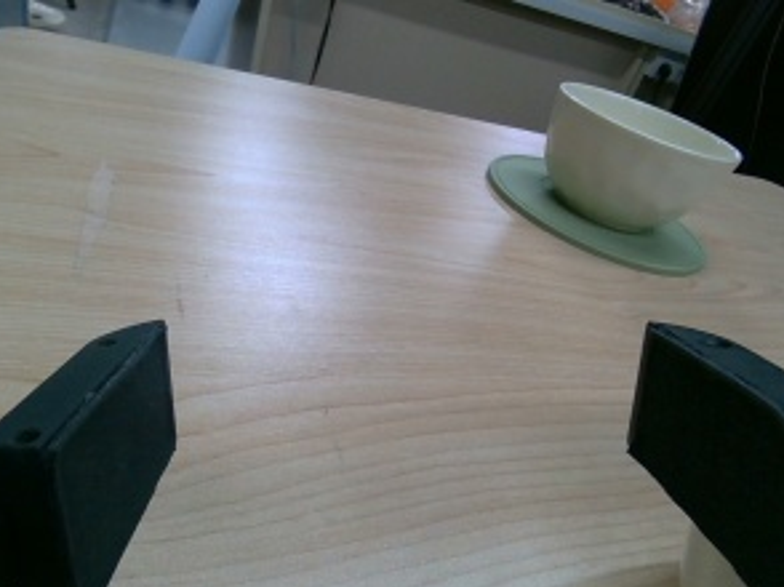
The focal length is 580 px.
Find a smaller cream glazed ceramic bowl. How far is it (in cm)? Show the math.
Location: (636, 164)
Edge pixels: (548, 133), (701, 195)
Apparent span = sqrt((701 - 548)^2 + (195 - 133)^2) = 165 px
Actual span: about 9.8 cm
Depth = focal length * actual span / apparent span = 580 * 9.8 / 165 = 34.4 cm
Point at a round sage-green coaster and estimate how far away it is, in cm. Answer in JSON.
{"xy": [665, 252], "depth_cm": 37.2}
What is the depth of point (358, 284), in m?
0.248
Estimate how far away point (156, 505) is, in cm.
14.2
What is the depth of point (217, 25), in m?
1.540
